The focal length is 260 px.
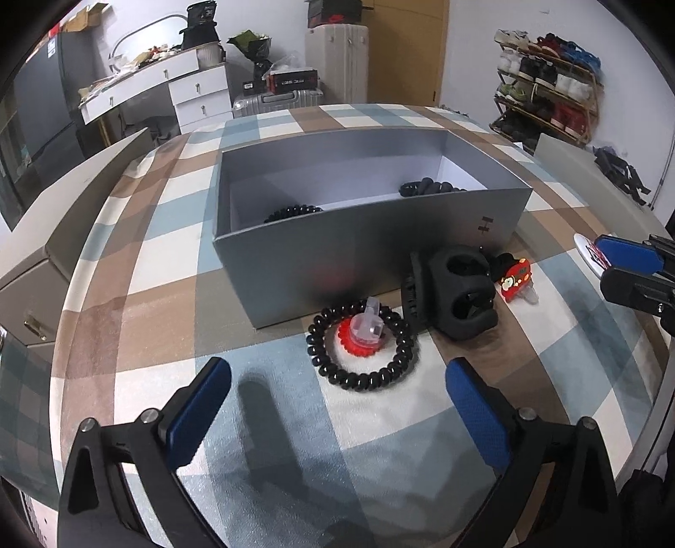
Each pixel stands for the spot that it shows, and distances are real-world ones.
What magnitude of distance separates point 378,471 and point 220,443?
0.242 feet

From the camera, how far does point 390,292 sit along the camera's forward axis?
0.152 m

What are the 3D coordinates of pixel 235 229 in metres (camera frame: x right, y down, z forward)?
(-0.063, -0.036, 0.148)

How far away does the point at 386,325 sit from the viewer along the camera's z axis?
135 millimetres

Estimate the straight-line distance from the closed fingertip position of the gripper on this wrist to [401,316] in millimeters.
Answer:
42

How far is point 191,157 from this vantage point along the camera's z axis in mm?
296

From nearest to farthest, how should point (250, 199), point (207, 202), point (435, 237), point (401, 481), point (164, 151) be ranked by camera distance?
point (401, 481) < point (435, 237) < point (250, 199) < point (207, 202) < point (164, 151)

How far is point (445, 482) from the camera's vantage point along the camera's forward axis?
86mm

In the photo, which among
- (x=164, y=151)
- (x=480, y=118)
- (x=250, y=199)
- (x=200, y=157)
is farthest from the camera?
(x=480, y=118)

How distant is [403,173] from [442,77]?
244.3 cm

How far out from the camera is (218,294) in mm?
151

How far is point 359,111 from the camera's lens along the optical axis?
0.418m

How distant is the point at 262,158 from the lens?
0.155m

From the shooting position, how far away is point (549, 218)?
216mm

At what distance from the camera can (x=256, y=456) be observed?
0.096 meters

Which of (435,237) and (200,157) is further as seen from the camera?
(200,157)

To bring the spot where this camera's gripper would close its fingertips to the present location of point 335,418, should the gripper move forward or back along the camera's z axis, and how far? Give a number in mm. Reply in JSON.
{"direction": "back", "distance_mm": 22}

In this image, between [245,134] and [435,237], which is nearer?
[435,237]

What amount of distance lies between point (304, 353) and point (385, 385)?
44 mm

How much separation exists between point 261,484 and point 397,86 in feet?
7.930

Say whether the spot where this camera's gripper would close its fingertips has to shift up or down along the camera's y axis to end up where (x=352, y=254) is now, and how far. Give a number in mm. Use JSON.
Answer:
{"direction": "up", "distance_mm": 50}

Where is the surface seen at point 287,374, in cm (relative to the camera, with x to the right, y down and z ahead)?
(-2.5, 4.2, 12.2)

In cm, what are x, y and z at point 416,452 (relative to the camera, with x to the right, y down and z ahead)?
(3.6, 7.5, 9.7)

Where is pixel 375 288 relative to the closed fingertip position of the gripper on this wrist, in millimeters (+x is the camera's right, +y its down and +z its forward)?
(21, -35, 14)

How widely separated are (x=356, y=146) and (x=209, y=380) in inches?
6.90

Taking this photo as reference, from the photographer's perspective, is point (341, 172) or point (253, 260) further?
point (341, 172)
